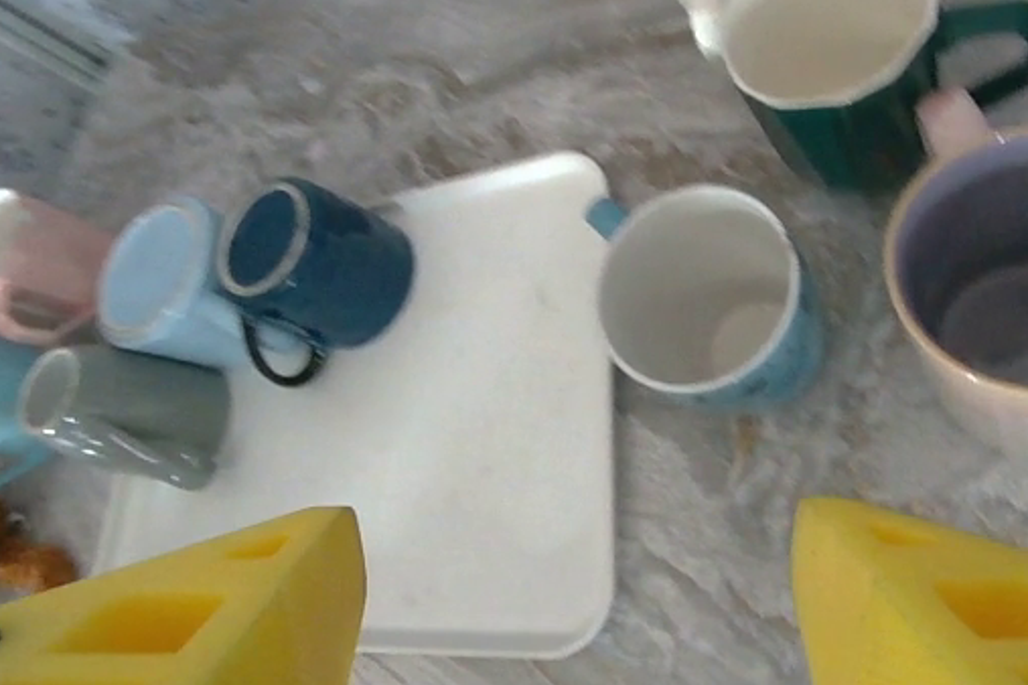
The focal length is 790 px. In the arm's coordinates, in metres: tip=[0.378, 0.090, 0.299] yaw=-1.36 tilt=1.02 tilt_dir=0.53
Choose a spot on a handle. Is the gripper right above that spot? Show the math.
Handle: at (1018, 17)
Spot straight below the gripper: (899, 622)
Error right in the image ≈ 0.093 m
Error up in the image ≈ 0.191 m
Image right, in the arm's axes = (cos(yaw), sin(yaw)) = (cos(-1.36), sin(-1.36)) = (0.209, -0.978)
Image up, in the arm's axes = (-sin(yaw), cos(yaw)) = (0.978, 0.209)
Move = error right × image right + error up × image up = 0.093 × (0.209, -0.978) + 0.191 × (0.978, 0.209) = (0.206, -0.051) m
Goal = tip + move = (0.378, 0.090) + (0.206, -0.051) = (0.584, 0.039) m
Length of the move = √(0.206² + (-0.051)²) = 0.212 m
Lined up (within 0.02 m)? 0.212 ≥ 0.02, so no
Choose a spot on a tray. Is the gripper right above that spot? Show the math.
Tray: at (459, 430)
Spot straight below the gripper: (899, 622)
Error right in the image ≈ -0.214 m
Error up in the image ≈ 0.106 m
Image right, in the arm's axes = (cos(yaw), sin(yaw)) = (cos(-1.36), sin(-1.36)) = (0.209, -0.978)
Image up, in the arm's axes = (-sin(yaw), cos(yaw)) = (0.978, 0.209)
Move = error right × image right + error up × image up = -0.214 × (0.209, -0.978) + 0.106 × (0.978, 0.209) = (0.059, 0.231) m
Goal = tip + move = (0.378, 0.090) + (0.059, 0.231) = (0.437, 0.321) m
Length of the move = √(0.059² + 0.231²) = 0.238 m
Lined up (within 0.02 m)? 0.238 ≥ 0.02, so no
